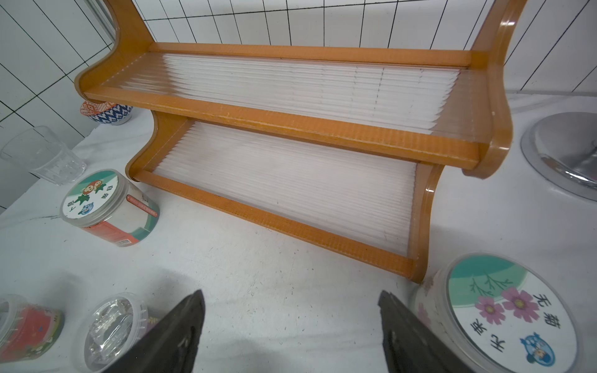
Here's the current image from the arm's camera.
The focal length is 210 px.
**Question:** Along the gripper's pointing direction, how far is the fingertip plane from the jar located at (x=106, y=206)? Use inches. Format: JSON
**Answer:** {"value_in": 6.9}

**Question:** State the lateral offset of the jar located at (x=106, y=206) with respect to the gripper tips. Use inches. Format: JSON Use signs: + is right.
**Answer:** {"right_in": -9.8}

